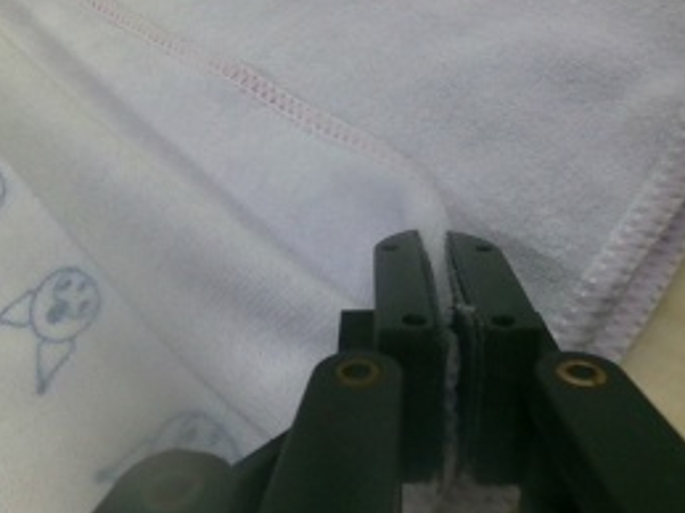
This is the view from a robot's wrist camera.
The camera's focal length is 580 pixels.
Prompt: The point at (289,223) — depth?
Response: 134 mm

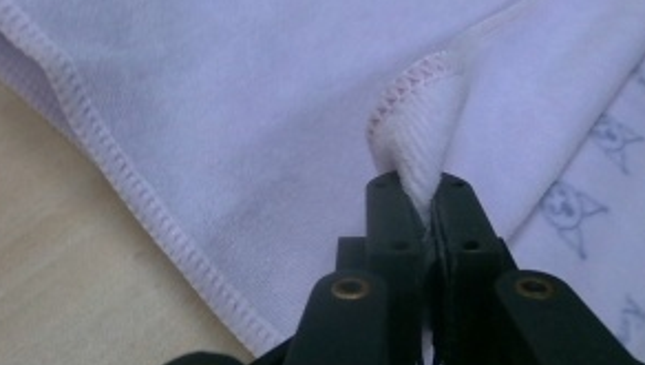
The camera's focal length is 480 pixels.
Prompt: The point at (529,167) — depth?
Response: 162 mm

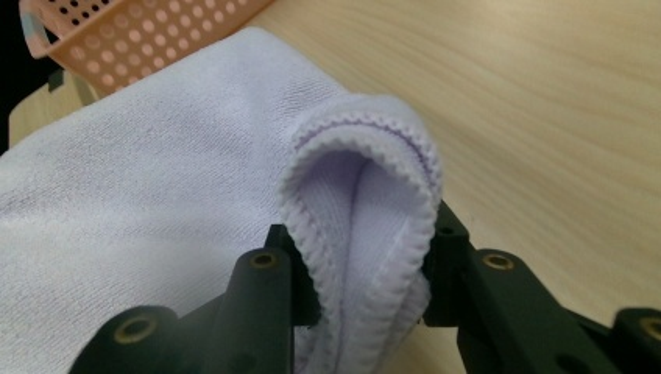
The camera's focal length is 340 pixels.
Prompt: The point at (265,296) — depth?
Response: 61 mm

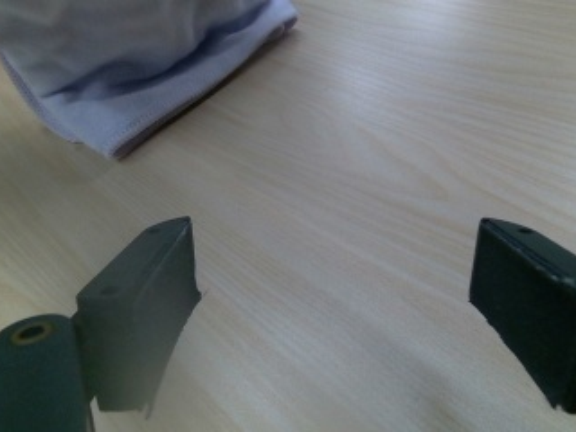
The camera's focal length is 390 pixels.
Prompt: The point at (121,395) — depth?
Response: 70 mm

